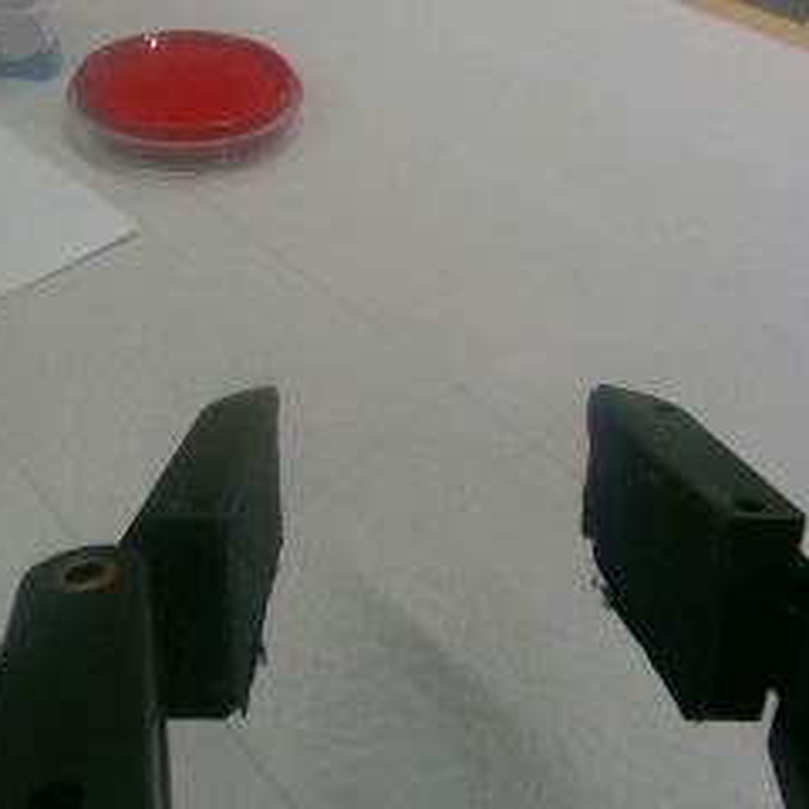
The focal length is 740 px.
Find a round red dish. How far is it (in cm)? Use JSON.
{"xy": [183, 96], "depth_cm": 24.9}
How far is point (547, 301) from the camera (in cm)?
21.0
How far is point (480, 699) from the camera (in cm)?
13.3
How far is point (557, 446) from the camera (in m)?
0.174
